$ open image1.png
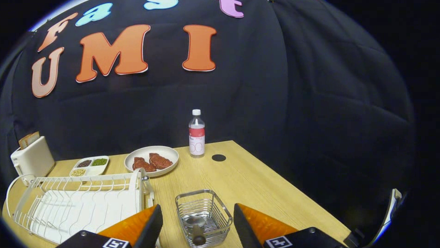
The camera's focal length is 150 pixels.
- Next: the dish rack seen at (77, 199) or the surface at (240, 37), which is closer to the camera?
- the dish rack seen at (77, 199)
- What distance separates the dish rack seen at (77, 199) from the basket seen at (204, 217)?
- approx. 343mm
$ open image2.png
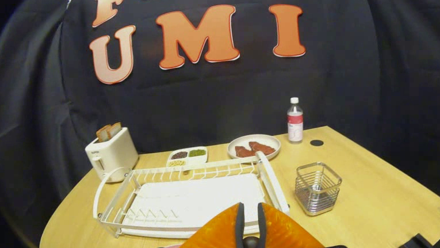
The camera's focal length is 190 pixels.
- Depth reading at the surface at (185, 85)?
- approx. 784mm
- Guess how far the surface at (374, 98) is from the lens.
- approx. 716mm
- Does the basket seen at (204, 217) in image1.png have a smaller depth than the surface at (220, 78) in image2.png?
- yes
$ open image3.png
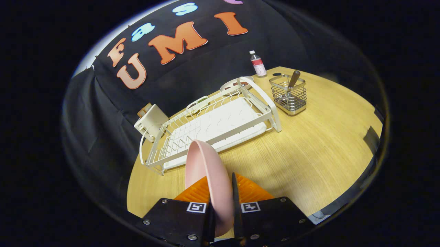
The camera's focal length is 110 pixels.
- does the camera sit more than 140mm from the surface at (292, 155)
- yes
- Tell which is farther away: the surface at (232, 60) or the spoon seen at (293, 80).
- the surface at (232, 60)
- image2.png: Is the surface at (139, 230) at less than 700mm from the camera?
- yes
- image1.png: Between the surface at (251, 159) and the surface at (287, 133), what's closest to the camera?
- the surface at (251, 159)
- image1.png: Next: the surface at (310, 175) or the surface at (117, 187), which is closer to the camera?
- the surface at (117, 187)
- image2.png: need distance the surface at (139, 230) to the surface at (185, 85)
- approx. 648mm
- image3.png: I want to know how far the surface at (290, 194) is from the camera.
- approx. 124mm
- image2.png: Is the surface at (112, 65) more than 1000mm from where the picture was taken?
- no
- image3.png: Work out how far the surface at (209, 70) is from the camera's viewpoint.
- approx. 643mm
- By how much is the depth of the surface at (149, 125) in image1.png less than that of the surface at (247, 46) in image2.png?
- 126mm
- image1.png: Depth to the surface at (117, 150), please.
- approx. 561mm
